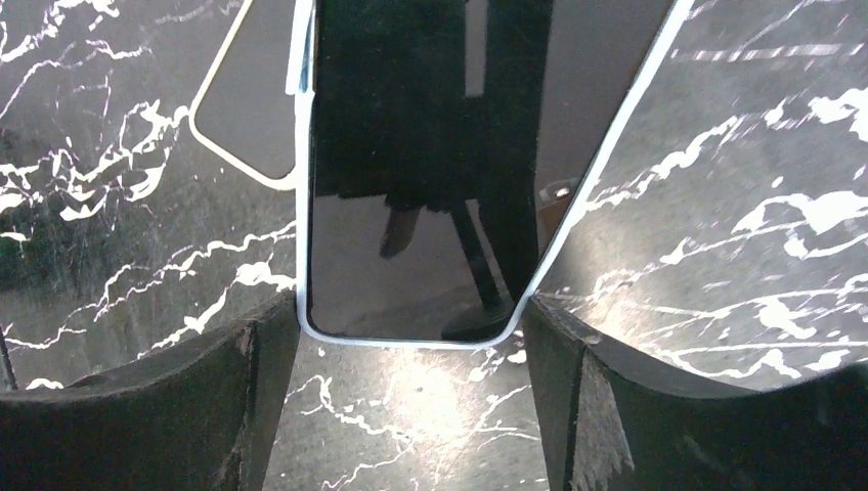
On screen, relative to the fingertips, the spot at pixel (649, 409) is lower.
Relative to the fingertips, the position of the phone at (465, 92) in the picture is higher.
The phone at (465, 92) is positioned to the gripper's right.
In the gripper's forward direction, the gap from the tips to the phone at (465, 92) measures 1 in.
